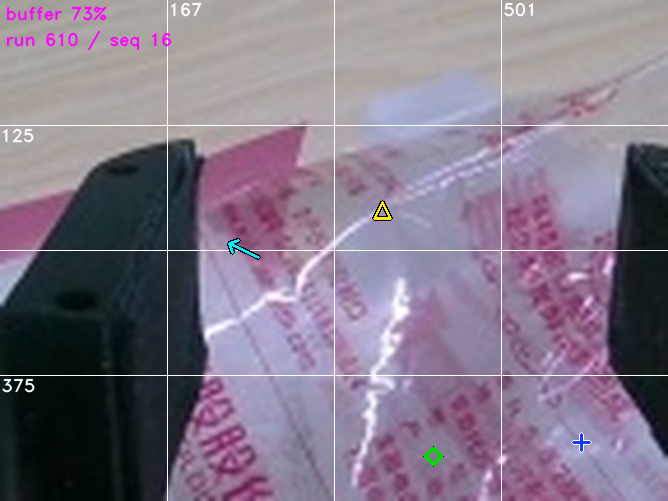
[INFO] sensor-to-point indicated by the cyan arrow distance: 167 mm.
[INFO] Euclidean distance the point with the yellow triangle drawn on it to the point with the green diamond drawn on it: 41 mm.
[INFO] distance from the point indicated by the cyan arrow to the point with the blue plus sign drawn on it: 66 mm.
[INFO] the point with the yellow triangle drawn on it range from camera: 170 mm.
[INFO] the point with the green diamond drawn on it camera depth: 158 mm.
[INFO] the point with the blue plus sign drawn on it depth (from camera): 165 mm.
